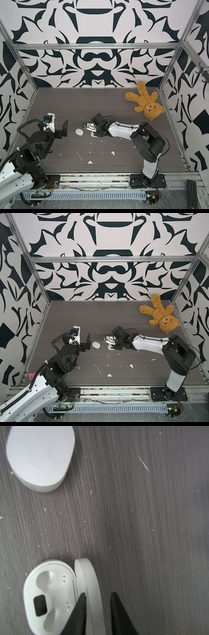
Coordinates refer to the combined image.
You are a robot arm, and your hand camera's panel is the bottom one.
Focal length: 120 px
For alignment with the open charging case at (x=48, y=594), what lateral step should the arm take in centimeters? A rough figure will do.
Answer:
left 4
